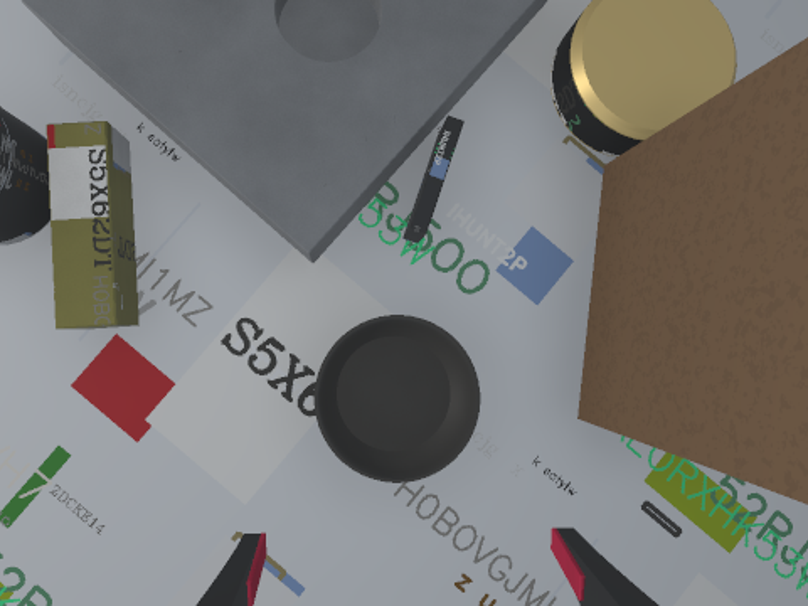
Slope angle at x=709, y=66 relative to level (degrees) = 0
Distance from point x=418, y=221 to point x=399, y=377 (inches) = 3
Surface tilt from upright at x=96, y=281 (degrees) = 90
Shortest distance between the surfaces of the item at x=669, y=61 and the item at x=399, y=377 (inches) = 5
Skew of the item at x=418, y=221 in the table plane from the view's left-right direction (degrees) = 71
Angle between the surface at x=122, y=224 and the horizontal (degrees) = 90
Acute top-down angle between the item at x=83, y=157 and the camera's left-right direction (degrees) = 86
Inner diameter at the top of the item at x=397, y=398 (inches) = 3
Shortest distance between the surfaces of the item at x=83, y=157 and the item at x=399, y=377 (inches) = 4
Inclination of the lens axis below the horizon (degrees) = 83
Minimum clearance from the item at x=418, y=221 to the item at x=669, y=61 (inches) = 2
